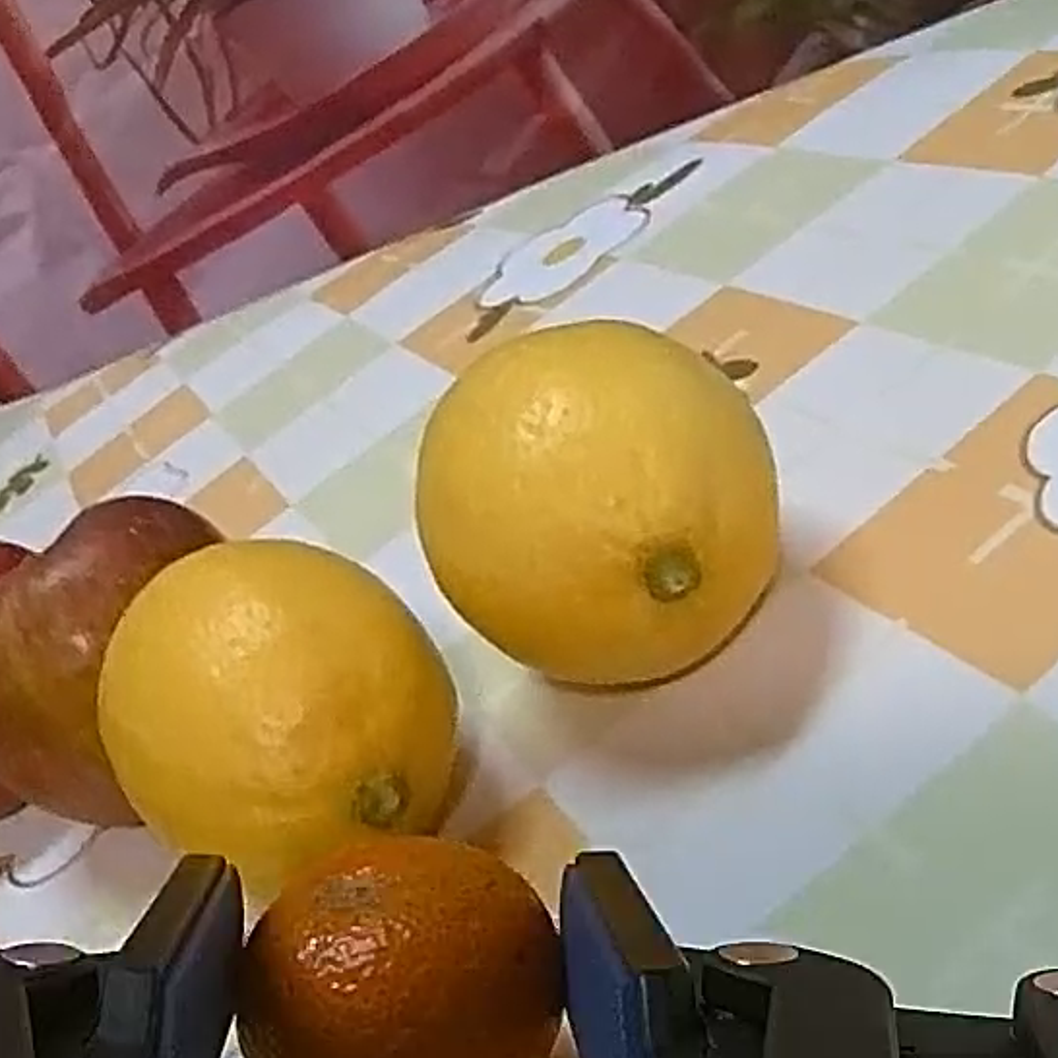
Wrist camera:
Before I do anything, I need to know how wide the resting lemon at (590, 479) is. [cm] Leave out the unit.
5
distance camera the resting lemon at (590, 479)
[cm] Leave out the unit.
20
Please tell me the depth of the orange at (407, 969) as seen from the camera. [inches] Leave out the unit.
5
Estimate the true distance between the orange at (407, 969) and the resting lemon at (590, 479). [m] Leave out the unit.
0.09
